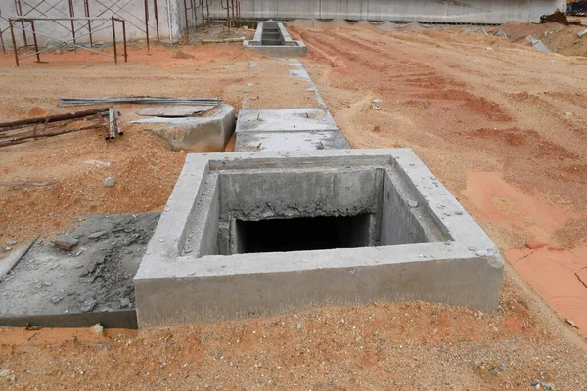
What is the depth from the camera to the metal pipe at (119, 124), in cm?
719.5
